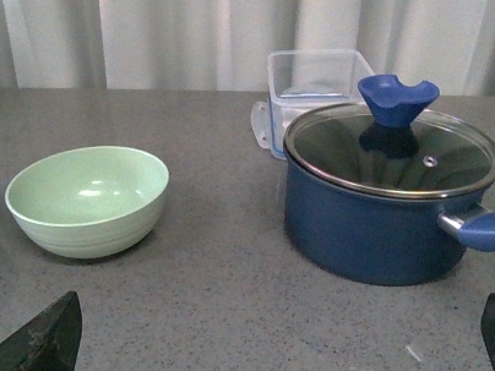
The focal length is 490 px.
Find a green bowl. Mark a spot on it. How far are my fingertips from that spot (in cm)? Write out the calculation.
Where the fingertips would meet: at (270, 305), depth ≈ 10.0 cm
Green bowl: at (86, 202), depth ≈ 46.6 cm
Ahead = object depth - fingertip depth = 46.6 - 10.0 = 36.6 cm
Right of the fingertips ≈ -14.7 cm
Down from the fingertips ≈ -1.6 cm
Distance = sqrt(ahead^2 + right^2 + down^2) = sqrt(36.6^2 + (-14.7)^2 + (-1.6)^2) = 39.5 cm
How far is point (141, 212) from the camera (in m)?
0.38
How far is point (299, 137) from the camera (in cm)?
40.2
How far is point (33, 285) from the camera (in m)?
0.38
